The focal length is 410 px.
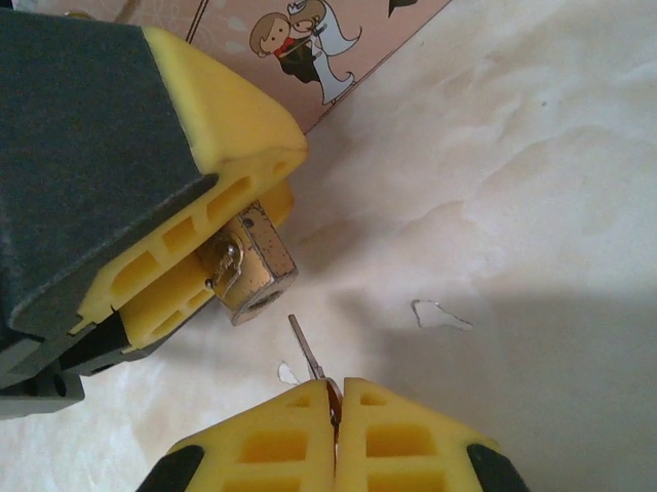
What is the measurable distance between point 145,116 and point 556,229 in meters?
0.09

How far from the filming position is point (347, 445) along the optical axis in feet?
0.21

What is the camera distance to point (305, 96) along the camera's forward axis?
0.469 ft

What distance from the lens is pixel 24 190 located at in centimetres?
6.2

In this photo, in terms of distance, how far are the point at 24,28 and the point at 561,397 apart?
122mm

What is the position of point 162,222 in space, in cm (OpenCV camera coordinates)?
(-2.9, -0.5, 7.0)

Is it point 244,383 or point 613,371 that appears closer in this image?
point 613,371

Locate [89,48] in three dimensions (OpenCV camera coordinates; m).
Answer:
(-0.044, -0.037, 0.073)

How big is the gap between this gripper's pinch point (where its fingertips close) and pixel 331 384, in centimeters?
0.8

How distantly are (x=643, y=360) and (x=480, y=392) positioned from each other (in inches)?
1.22

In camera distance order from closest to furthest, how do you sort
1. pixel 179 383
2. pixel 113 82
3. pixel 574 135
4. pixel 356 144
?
pixel 113 82 → pixel 574 135 → pixel 356 144 → pixel 179 383

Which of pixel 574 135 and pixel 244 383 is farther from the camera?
pixel 244 383

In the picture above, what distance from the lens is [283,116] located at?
0.10m

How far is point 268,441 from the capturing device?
0.236 ft

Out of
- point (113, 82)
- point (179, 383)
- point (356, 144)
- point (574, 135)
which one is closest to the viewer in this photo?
point (113, 82)

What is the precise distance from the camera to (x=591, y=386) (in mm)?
77

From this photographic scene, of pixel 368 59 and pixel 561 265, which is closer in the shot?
pixel 561 265

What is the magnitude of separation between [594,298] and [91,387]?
229 millimetres

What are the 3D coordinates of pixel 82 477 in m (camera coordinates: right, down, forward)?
(-0.117, 0.108, 0.190)

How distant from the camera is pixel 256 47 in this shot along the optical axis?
0.401 ft

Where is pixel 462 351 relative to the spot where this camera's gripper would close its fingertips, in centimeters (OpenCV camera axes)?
(3.1, -1.2, 0.1)

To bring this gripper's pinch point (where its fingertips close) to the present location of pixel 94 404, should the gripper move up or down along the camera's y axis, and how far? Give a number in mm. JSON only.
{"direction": "down", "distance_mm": 43}

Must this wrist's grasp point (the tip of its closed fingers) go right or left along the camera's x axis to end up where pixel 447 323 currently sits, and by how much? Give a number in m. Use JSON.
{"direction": "right", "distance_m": 0.028}

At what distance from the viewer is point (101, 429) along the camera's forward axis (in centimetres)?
19.2

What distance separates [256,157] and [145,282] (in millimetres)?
34

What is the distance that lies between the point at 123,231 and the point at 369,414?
5.3 cm

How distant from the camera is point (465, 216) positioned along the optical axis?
0.341 ft
